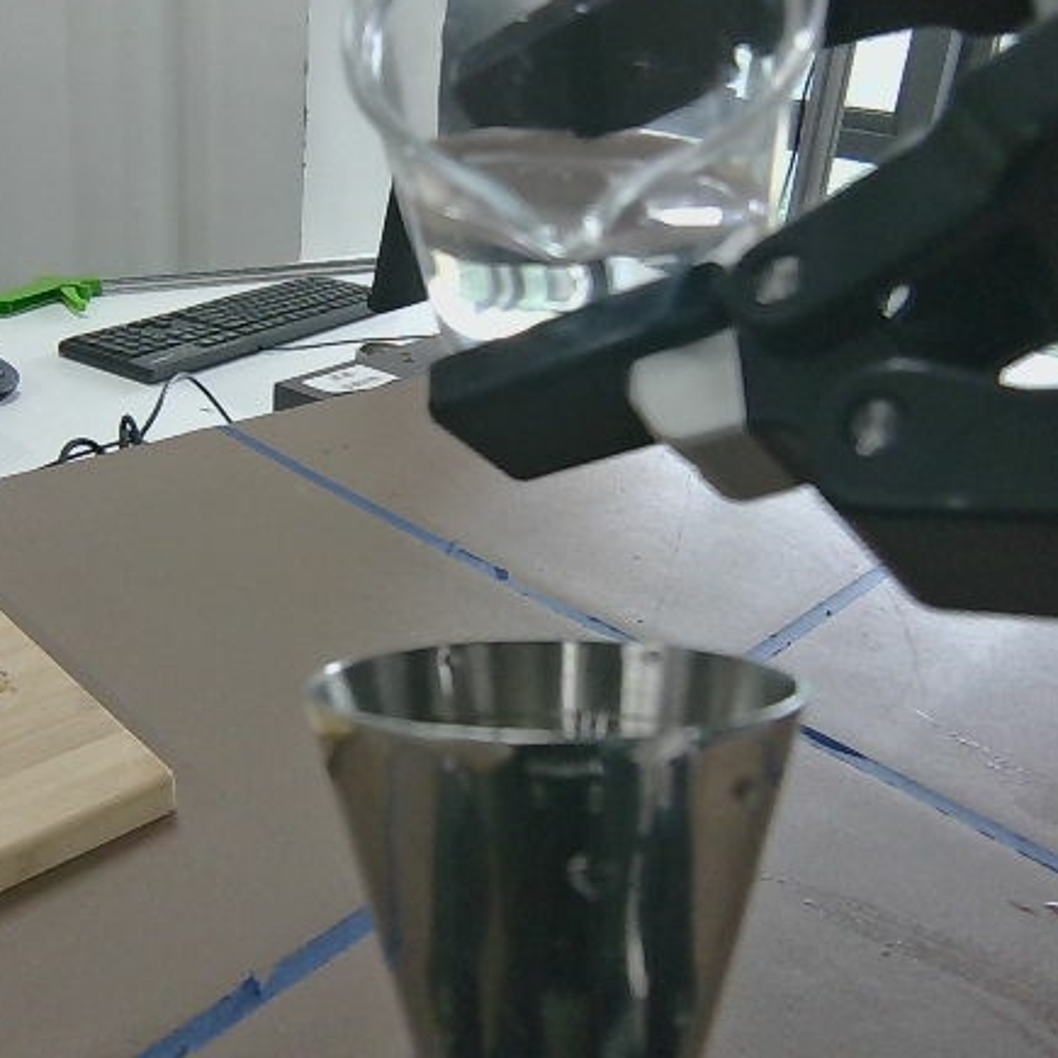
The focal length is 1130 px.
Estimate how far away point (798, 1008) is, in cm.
36.3
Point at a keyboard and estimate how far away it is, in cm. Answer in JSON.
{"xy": [220, 329], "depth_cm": 127.1}
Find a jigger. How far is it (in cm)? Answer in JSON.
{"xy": [560, 801], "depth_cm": 10.9}
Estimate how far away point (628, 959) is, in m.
0.11
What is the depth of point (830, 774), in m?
0.48
